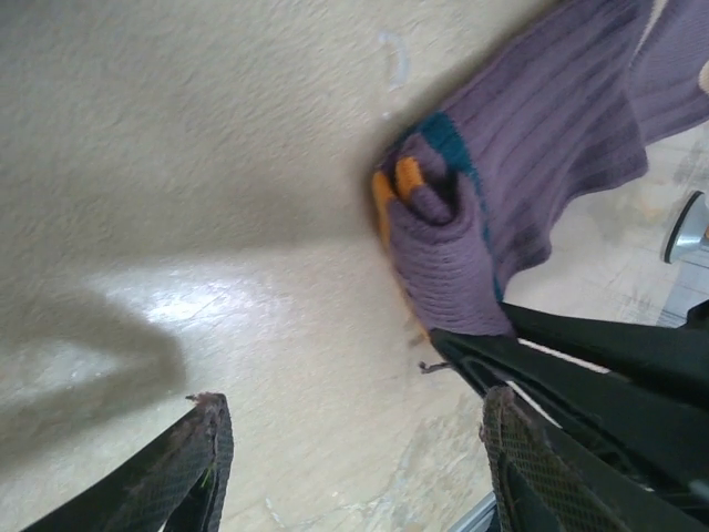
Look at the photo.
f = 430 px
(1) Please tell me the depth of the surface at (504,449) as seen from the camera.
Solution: about 0.084 metres
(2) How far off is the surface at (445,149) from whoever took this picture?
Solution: about 0.120 metres
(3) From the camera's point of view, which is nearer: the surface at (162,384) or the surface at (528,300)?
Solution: the surface at (162,384)
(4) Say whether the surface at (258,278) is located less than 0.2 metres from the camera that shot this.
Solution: yes
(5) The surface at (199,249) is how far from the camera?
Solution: about 0.092 metres
